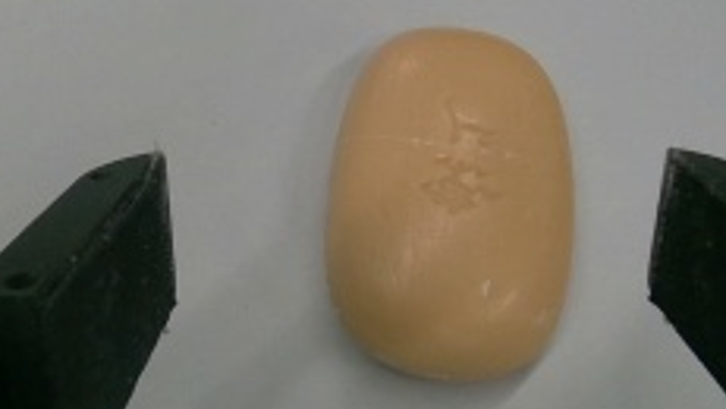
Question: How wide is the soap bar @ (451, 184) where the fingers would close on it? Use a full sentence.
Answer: A gripper closing on the soap bar @ (451, 184) needs an opening of about 2.1 in.

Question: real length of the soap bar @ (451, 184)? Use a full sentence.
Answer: Taking its longest dimension, the soap bar @ (451, 184) measures about 3.4 in.

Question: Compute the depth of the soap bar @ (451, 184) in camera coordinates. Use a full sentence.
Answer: In camera coordinates, the soap bar @ (451, 184) has a depth of 6.0 in.

